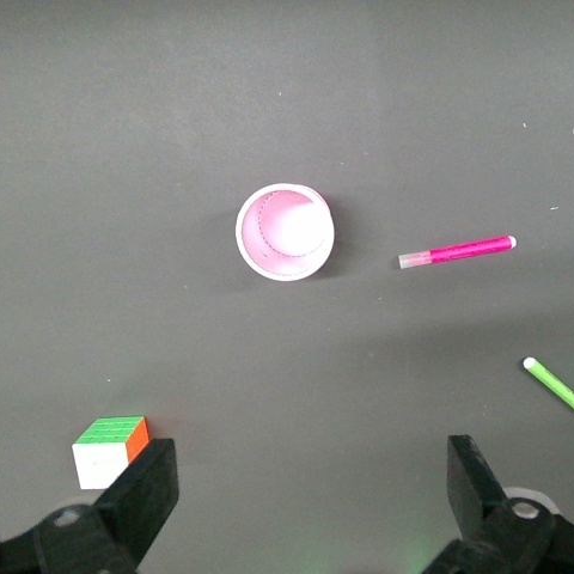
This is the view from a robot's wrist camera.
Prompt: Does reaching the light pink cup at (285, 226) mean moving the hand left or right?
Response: Left.

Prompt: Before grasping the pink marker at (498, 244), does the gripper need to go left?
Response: No.

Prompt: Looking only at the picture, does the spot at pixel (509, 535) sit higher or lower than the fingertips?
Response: Lower.

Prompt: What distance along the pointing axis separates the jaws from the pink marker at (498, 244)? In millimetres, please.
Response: 371 millimetres.

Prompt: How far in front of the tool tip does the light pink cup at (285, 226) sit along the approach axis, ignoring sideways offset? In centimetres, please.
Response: 36.6 centimetres.

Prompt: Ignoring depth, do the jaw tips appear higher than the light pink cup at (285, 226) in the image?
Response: No.

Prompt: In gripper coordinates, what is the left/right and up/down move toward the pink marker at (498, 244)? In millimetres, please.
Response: Right: 185 millimetres, then up: 84 millimetres.

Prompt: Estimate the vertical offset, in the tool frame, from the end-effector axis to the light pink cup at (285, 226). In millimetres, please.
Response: Up: 104 millimetres.

